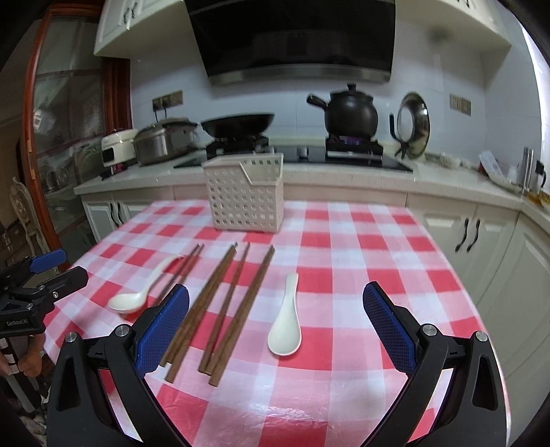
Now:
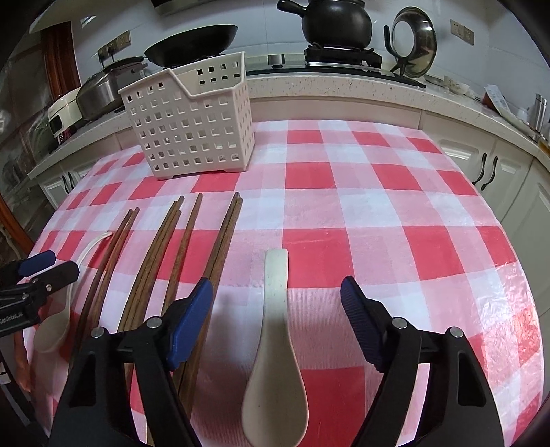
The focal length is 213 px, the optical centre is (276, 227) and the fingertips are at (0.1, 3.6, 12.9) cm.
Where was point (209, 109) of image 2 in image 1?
[261, 193]
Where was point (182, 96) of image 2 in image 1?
[245, 182]
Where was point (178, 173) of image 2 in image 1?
[231, 228]
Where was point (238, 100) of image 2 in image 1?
[278, 190]
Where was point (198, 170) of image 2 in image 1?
[246, 228]
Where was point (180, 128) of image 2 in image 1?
[240, 201]
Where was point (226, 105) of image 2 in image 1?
[271, 192]
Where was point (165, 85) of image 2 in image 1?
[235, 172]
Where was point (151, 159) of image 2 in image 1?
[215, 215]
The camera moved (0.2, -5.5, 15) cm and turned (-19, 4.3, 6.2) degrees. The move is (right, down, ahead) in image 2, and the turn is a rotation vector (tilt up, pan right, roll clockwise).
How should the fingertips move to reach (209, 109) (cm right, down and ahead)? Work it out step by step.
Match in image 1: (261, 193)
Lens distortion: too large to triangulate
Estimated depth ≈ 19.5 cm
Right of the camera ≈ -7.2 cm
Down from the camera ≈ -12.6 cm
Offset = (right, down, depth) − fingertips = (-7.2, -12.6, 19.5) − (0.1, 3.6, 12.9) = (-7.3, -16.2, 6.6) cm
Between the fingers? no
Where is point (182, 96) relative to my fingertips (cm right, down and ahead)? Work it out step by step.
Match in image 1: (245, 182)
Lens distortion: too large to triangulate
Estimated depth ≈ 18.2 cm
Right of the camera ≈ -10.2 cm
Down from the camera ≈ -14.2 cm
Offset = (right, down, depth) − fingertips = (-10.2, -14.2, 18.2) − (0.1, 3.6, 12.9) = (-10.3, -17.8, 5.3) cm
Between the fingers? no
